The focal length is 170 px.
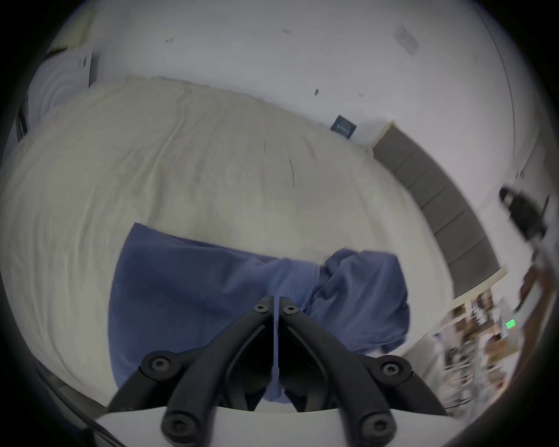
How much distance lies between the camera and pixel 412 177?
72.3 cm

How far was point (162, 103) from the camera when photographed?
12.63 inches

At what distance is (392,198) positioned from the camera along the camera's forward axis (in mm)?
599

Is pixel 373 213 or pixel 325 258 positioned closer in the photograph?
pixel 325 258

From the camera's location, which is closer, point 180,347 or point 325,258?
point 180,347

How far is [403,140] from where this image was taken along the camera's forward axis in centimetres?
79.2

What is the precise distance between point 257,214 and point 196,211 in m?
0.09

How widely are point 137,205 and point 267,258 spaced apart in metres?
0.19

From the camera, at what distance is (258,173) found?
300mm

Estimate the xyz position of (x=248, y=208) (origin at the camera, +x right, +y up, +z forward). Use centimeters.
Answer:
(-4.7, 2.4, 24.4)

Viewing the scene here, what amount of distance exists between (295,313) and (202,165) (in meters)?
0.26

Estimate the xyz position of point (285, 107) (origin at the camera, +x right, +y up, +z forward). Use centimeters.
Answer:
(3.6, 73.8, 88.4)

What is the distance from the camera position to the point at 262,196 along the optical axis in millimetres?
270

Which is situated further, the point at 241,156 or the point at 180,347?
the point at 241,156

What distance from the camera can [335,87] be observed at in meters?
0.78

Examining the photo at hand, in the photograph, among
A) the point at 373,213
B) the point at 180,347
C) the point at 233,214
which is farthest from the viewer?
the point at 373,213

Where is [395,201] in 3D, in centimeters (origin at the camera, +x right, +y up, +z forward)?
(50.1, 9.7, 60.0)

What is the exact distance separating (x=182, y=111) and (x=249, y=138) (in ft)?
0.70

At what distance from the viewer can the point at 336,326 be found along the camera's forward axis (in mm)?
178

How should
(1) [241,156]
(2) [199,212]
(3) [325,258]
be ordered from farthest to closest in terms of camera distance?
(1) [241,156] → (3) [325,258] → (2) [199,212]

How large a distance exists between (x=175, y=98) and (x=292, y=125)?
0.45 meters

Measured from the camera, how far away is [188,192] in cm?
20.9

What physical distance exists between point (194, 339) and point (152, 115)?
47.0 cm
